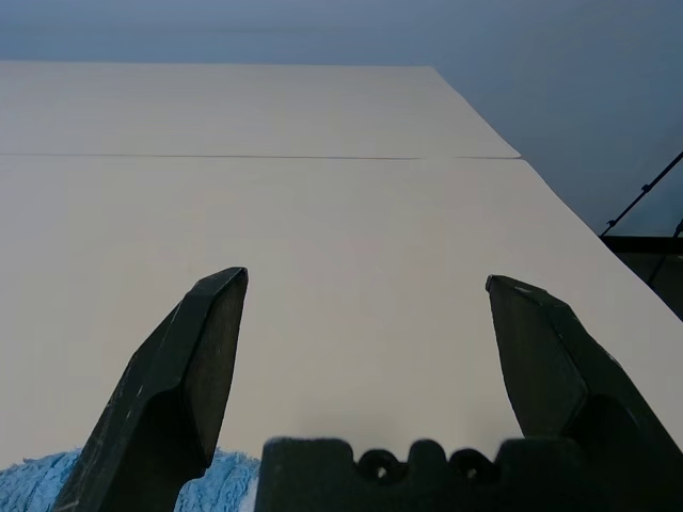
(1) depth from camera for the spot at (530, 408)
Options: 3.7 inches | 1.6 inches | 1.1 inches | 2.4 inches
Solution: 3.7 inches
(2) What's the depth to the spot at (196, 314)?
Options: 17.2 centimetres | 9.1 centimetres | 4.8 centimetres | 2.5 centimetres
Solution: 9.1 centimetres
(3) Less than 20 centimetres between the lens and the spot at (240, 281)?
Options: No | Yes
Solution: Yes
